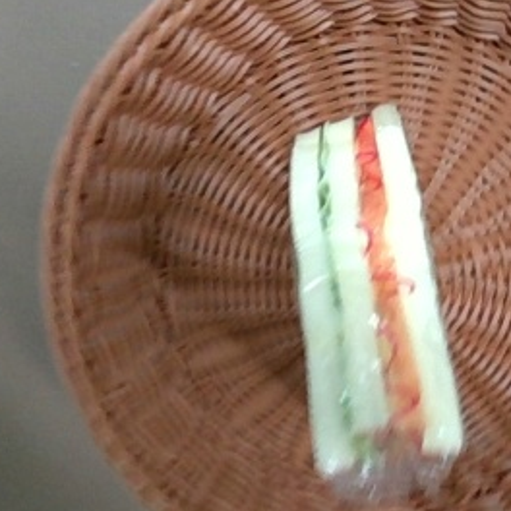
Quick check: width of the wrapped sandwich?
4.9 cm
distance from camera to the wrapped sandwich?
25.4 cm
